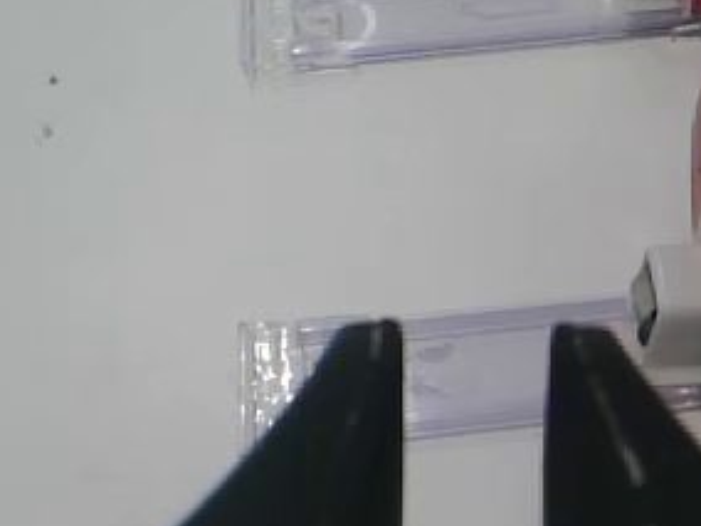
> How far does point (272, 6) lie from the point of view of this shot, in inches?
15.4 in
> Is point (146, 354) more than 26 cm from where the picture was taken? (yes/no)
yes
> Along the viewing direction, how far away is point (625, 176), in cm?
35.9 cm
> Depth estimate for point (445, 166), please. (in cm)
36.6 cm
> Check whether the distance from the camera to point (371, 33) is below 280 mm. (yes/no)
no
